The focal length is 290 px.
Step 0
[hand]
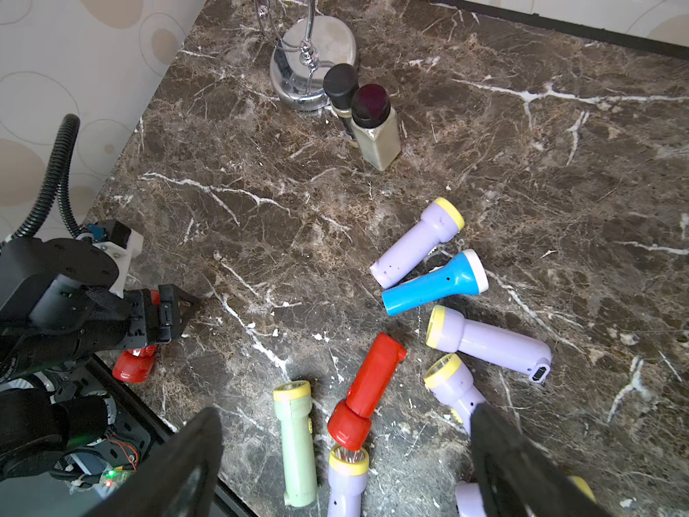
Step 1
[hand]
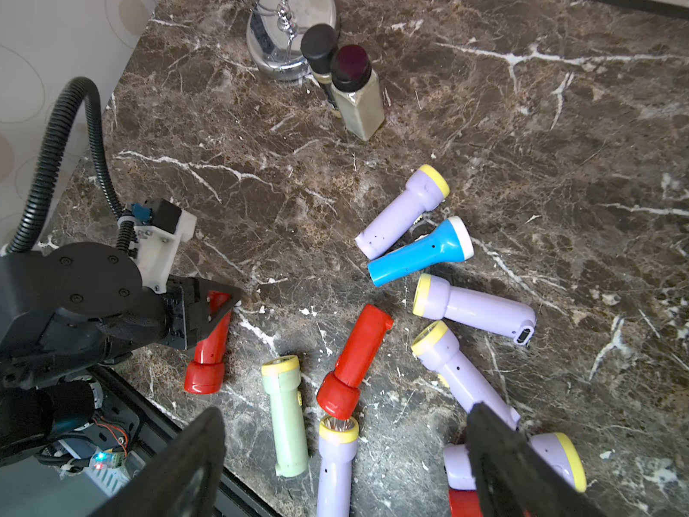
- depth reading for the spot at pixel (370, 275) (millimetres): 335
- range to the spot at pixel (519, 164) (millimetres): 348
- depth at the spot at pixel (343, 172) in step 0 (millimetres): 420
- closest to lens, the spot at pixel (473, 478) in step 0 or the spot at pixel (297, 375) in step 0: spot at pixel (473, 478) in step 0
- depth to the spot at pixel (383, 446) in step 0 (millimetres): 345
